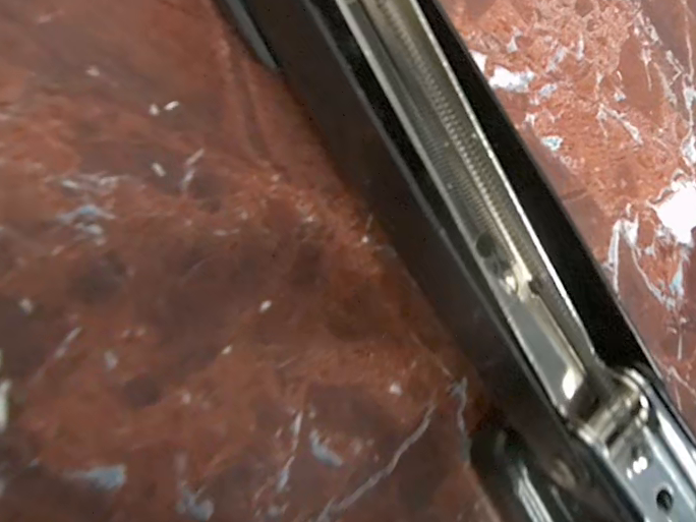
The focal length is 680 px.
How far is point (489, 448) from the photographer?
13.2cm

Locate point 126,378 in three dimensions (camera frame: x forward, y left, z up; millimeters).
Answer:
(112, 31, -15)

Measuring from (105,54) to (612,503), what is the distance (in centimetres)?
10.8

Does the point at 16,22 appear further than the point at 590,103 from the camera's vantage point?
No

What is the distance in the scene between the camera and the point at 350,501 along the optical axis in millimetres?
123

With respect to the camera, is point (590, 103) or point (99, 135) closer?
point (99, 135)

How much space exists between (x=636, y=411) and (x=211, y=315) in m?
0.073

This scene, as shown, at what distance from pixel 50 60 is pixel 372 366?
0.228 feet

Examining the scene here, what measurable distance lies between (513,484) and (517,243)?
0.147 feet

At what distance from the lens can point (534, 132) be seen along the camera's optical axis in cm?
15.2

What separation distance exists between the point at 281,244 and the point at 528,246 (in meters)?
0.043

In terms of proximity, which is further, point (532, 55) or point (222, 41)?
point (532, 55)

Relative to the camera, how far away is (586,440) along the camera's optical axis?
0.113 m

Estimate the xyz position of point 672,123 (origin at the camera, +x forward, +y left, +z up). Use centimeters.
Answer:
(17.4, -9.0, 3.5)

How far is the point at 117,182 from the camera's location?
0.377 ft

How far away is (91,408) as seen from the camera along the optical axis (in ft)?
0.360

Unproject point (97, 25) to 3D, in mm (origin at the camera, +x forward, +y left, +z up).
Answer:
(117, 39, 36)

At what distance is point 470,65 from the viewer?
0.113 metres

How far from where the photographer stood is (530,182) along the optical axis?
0.115m

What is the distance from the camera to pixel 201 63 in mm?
123

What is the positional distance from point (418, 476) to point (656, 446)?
4.3 centimetres
